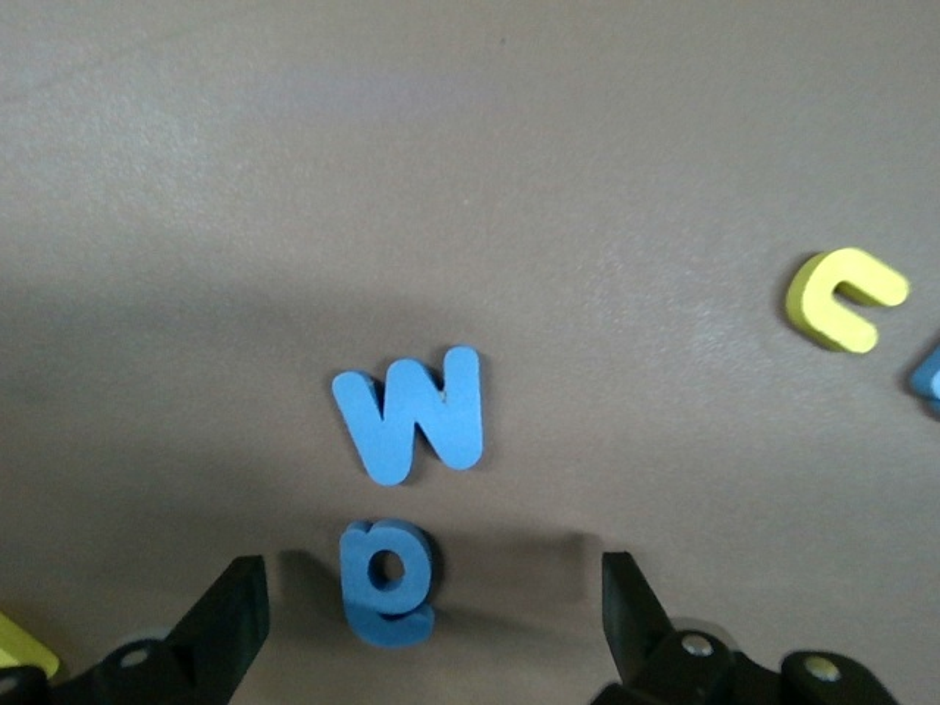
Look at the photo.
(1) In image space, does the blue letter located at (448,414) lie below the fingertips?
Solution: No.
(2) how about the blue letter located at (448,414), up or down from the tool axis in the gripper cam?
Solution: Up, as the camera sees it.
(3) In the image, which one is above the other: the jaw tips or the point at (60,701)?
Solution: The jaw tips appear above the point at (60,701) in the image.
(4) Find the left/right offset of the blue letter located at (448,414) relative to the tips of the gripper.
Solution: It's 0.4 centimetres right.
